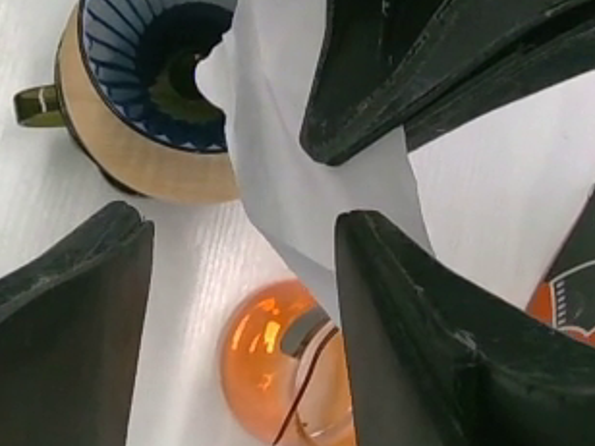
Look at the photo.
**Tell me how far into the scene the spot at pixel (300, 306) sits, measured from the camera. Measure in millimeters.**
Roughly 379 millimetres.

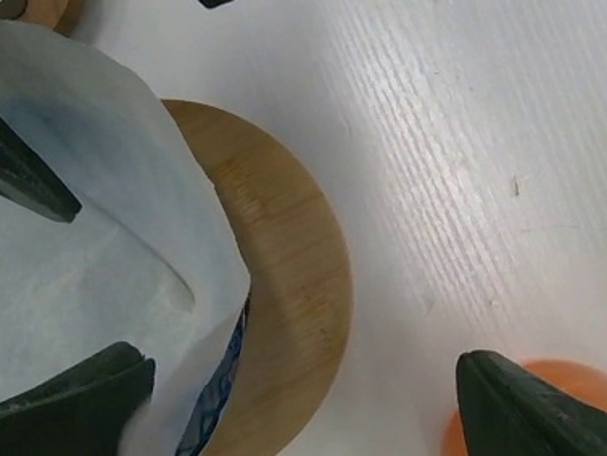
**Tell me how far into the scene the spot at pixel (498, 28) sits, measured from the camera. Measure in millimeters.**
Roughly 275 millimetres.

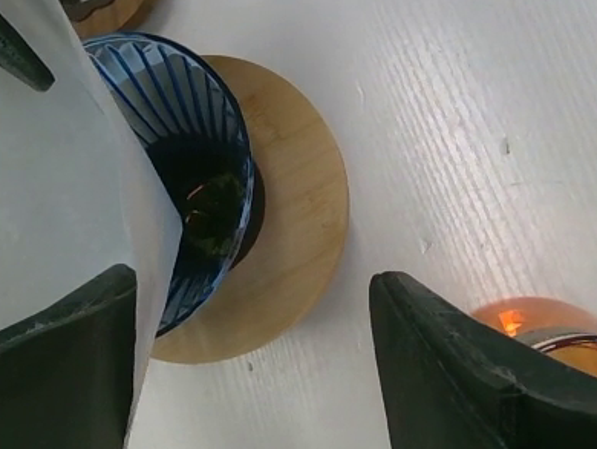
**Tell me how far into the scene the spot at pixel (515, 359) sits, measured from the camera. Measure in millimeters.**
Roughly 89 millimetres.

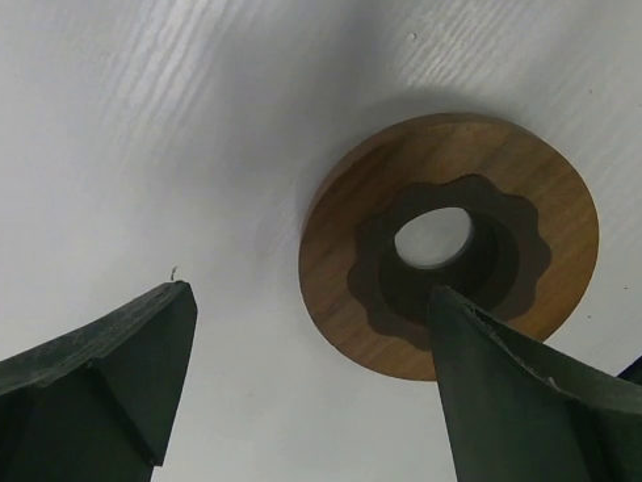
**Tell me how far into the scene the spot at pixel (238, 150) sits, measured from the camera. Measure in millimeters.**
Roughly 178 millimetres.

